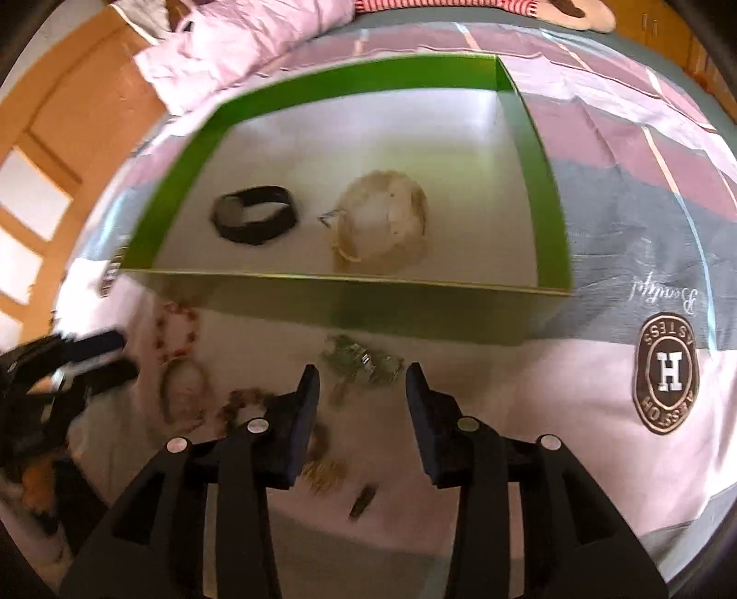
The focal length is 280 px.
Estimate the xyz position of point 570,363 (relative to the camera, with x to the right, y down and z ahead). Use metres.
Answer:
(0.113, 0.034, 0.122)

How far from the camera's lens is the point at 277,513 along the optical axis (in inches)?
5.16

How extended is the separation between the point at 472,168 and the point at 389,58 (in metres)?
0.113

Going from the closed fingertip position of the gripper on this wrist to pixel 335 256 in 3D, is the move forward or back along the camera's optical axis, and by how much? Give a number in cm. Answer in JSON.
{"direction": "forward", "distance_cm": 3.3}

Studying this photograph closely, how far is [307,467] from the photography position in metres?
0.140

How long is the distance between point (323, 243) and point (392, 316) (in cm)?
9.2

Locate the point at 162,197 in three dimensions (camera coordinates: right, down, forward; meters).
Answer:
(-0.171, -0.088, 0.185)

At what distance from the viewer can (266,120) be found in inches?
9.35

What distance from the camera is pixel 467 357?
0.466ft

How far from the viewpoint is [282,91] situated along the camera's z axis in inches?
7.98

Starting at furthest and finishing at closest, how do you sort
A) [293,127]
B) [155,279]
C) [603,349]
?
[293,127] → [155,279] → [603,349]

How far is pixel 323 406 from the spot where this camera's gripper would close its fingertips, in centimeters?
4.1

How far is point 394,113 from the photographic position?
0.213m

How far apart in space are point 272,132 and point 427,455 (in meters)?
0.308

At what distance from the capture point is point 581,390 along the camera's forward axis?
115 millimetres

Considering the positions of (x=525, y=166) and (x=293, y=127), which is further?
(x=293, y=127)

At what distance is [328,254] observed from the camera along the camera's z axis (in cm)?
18.8

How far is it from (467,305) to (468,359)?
5.7 centimetres

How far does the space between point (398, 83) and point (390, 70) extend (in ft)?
0.047

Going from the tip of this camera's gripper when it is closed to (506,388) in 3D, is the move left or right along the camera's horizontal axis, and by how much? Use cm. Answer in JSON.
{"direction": "right", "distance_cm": 7.3}

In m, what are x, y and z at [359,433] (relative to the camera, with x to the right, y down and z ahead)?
(-0.002, 0.072, 0.141)

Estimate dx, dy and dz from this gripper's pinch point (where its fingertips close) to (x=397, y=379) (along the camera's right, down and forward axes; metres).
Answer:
(0.017, 0.006, 0.019)

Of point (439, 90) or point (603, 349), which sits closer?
point (603, 349)

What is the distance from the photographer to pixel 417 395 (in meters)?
0.097

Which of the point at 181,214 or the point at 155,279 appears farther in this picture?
the point at 181,214

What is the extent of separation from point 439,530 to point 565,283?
13.4cm

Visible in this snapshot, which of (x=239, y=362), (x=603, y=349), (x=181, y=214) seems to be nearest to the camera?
(x=603, y=349)
